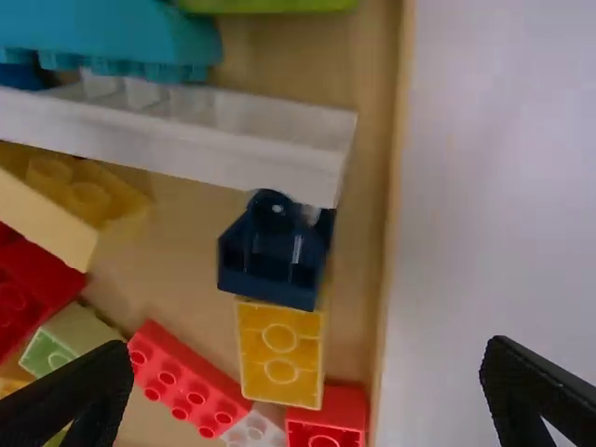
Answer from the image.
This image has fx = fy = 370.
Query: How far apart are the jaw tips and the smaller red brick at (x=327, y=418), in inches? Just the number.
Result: 2.7
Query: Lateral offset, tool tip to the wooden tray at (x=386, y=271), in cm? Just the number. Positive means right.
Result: 3.0
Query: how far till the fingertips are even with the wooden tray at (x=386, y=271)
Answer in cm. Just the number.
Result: 4.5
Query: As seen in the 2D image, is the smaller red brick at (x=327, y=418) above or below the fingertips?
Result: Below.
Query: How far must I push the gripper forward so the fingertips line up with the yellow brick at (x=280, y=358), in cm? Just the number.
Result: 3.1
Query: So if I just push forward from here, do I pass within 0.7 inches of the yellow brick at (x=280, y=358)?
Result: Nope.
